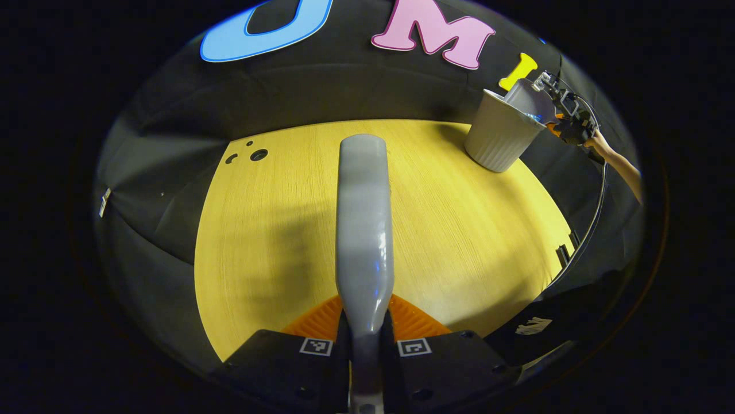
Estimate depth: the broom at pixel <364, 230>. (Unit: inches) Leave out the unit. 4.3
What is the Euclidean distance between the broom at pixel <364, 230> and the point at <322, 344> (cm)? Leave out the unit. 7.7
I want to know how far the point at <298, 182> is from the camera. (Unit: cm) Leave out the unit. 37.5
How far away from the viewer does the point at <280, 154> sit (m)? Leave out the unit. 0.424
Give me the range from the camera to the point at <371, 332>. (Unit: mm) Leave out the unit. 88
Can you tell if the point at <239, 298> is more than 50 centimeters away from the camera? no
